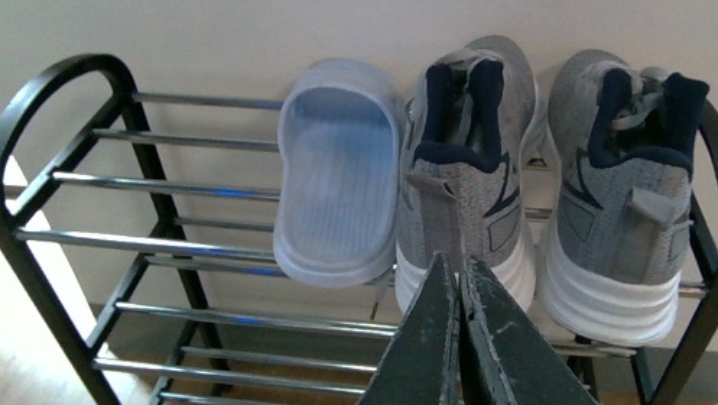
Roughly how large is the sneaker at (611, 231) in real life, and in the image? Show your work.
True span ≈ 15.9 cm
Edges: (598, 339), (631, 70)
Span in the image = √((631 − 598)² + (339 − 70)²) = 271 px
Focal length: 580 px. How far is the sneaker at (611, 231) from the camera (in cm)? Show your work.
Depth = focal length × true span / span in the image = 580 × 15.9 / 271 = 34.0 cm
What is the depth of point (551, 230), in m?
0.336
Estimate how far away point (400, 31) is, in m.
0.475
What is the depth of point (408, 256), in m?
0.309
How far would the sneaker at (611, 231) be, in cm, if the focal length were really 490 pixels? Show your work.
Depth = focal length × true span / span in the image = 490 × 15.9 / 271 = 28.7 cm
